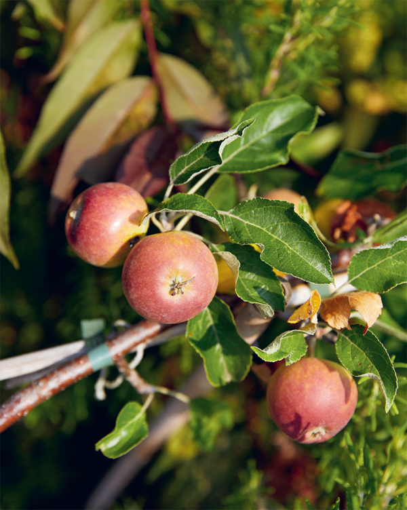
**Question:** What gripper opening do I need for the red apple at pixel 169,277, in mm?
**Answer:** about 57 mm

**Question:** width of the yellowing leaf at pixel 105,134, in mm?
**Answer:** about 45 mm

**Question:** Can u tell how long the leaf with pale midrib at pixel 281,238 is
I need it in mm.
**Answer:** about 72 mm

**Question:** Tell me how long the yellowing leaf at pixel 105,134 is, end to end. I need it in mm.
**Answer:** about 132 mm

